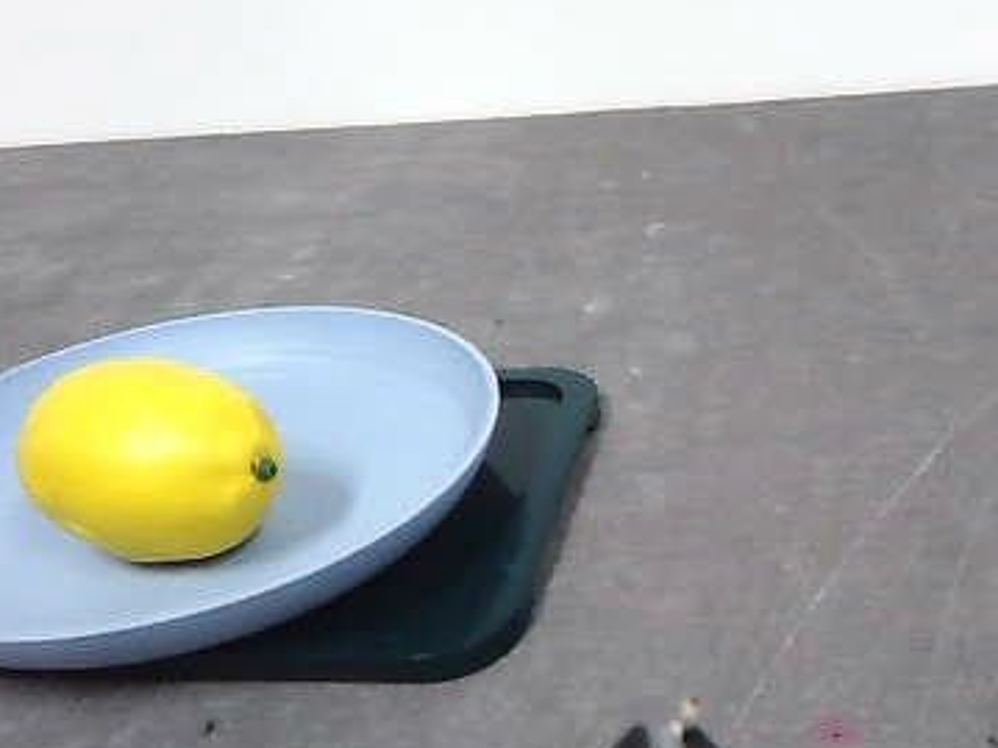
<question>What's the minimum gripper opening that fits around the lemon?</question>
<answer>71 millimetres</answer>
